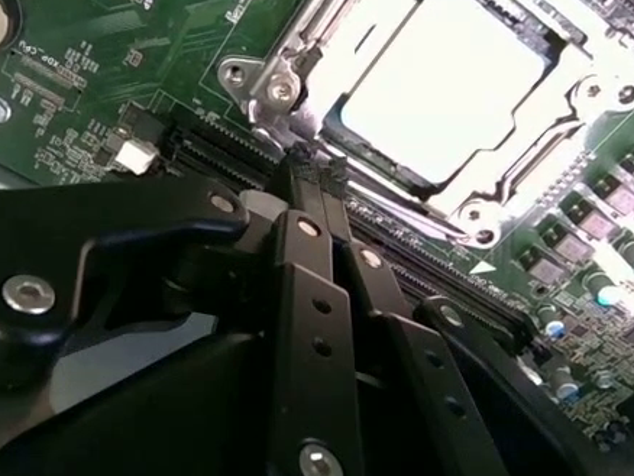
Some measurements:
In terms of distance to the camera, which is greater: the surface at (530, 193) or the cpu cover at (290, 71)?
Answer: Looks like the surface at (530, 193).
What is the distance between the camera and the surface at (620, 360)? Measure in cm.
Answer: The camera is 22.2 cm from the surface at (620, 360).
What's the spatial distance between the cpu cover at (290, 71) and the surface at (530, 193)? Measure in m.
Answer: Approximately 0.083 m.
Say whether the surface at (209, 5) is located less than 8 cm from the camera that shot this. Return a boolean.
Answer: False
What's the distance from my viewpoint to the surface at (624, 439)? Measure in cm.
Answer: Maybe 23.7 cm.
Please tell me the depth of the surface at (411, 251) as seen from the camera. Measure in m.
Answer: Maybe 0.188 m.
